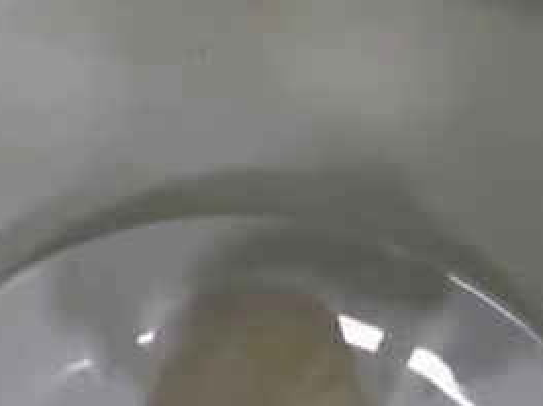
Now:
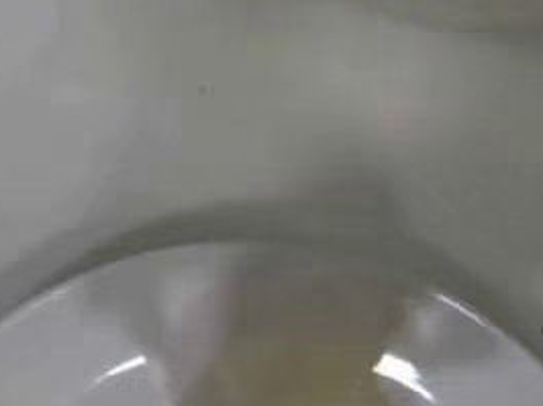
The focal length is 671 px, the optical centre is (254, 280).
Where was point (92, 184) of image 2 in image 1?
[70, 157]
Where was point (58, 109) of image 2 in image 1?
[32, 76]
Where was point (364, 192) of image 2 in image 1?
[361, 165]
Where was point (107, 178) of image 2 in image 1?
[86, 151]
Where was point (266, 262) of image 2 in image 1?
[258, 238]
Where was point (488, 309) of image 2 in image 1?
[493, 287]
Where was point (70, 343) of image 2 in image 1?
[47, 328]
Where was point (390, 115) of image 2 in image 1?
[388, 82]
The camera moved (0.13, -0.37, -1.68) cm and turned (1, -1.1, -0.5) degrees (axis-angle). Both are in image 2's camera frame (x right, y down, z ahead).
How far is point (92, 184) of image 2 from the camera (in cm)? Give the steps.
Same point in image 1: (70, 157)
Lens distortion: small
Without the rotation = (70, 157) rotated by (-1, 1.1, 0.5) degrees = (85, 168)
Parallax in y = 168 - 184 = -16 px
Pixels from centre = 168 - 280 = -112 px
Depth = (focal length * move down - pixels from centre * move ahead) / parallax = (671 * (-0.37) - (-112) * (-1.68)) / (-16) = (-248.27 - 188.16) / (-16) = -436.43 / (-16) = 27.3 cm
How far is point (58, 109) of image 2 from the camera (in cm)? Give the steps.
Same point in image 1: (32, 76)
Lens distortion: small
Without the rotation = (32, 76) rotated by (-1, 1.1, 0.5) degrees = (49, 88)
Parallax in y = 88 - 109 = -21 px
Pixels from centre = 88 - 280 = -192 px
Depth = (focal length * move down - pixels from centre * move ahead) / parallax = (671 * (-0.37) - (-192) * (-1.68)) / (-21) = (-248.27 - 322.56) / (-21) = -570.83 / (-21) = 27.2 cm
